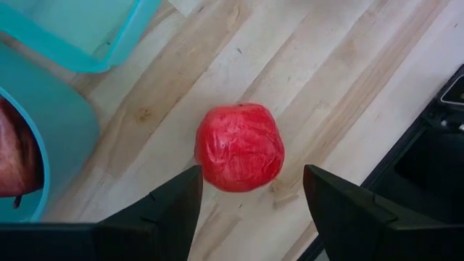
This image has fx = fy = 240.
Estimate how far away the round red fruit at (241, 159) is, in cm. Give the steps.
Physical size ≈ 7.1 cm
Opposite edges: (224, 106), (252, 190)
Size in the image = √((252 − 224)² + (190 − 106)²) = 89 px
Depth = focal length × physical size ÷ size in the image = 240 × 7.1 ÷ 89 = 19.1 cm
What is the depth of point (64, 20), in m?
0.202
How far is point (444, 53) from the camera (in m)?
0.275
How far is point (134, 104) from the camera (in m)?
0.225
